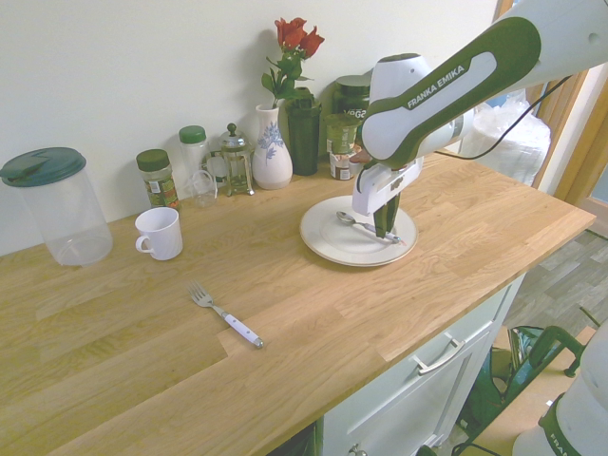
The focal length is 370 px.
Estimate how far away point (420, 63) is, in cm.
57.0
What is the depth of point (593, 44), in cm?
34.8
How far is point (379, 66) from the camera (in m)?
0.594
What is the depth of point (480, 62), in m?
0.394
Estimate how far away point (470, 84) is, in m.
0.408
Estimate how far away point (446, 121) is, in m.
0.449
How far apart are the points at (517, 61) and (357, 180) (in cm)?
30.8
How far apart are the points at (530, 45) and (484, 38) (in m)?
0.045
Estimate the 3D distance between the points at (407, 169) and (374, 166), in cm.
10.3
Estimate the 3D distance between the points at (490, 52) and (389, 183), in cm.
32.7
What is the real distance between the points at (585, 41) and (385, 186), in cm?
37.0
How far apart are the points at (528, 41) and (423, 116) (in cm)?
13.1
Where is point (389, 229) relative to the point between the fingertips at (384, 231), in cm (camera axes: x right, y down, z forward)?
1.1, -0.4, -0.4
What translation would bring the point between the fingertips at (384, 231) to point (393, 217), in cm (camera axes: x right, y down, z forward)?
1.6, -3.0, -1.9
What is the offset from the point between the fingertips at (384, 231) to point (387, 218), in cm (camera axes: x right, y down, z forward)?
-0.3, -2.5, -3.9
